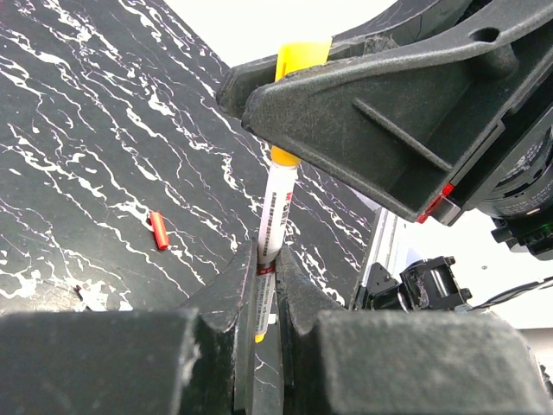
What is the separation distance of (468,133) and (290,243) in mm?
399

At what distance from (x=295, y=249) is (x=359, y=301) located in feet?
0.45

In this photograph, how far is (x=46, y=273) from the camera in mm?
294

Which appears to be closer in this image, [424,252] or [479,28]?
[479,28]

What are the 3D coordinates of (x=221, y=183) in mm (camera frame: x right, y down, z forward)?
(-70, -37, 486)

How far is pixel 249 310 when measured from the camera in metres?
0.08

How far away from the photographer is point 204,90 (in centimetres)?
57.8

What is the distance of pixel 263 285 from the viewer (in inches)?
5.09

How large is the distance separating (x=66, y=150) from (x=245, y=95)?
13.24 inches

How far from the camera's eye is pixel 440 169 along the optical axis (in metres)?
0.12

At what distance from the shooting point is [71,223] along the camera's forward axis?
1.081ft

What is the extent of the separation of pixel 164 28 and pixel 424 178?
0.62 meters

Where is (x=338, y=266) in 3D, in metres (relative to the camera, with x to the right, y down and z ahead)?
(0.110, 0.092, 0.551)

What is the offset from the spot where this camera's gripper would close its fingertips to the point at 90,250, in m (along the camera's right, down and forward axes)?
(-0.173, 0.021, 0.178)

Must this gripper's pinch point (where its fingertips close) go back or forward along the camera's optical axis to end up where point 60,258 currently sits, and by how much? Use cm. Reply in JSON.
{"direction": "forward", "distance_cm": 15.8}

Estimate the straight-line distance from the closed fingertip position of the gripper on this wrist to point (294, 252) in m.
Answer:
0.36

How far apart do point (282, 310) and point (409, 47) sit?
8.9cm

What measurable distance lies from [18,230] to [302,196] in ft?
1.34

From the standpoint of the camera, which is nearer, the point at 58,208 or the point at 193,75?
the point at 58,208

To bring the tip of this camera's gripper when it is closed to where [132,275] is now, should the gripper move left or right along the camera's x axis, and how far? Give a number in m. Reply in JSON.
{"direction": "left", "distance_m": 0.137}

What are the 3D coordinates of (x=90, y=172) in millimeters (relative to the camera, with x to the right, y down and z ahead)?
(-198, -41, 370)

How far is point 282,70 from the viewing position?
9.9 cm

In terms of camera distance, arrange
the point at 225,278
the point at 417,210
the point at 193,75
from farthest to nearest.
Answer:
the point at 193,75 → the point at 417,210 → the point at 225,278

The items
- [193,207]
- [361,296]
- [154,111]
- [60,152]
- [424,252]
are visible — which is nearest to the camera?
[60,152]

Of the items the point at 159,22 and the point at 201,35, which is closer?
the point at 159,22

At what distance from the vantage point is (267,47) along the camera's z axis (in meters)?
0.66

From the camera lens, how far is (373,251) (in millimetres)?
636
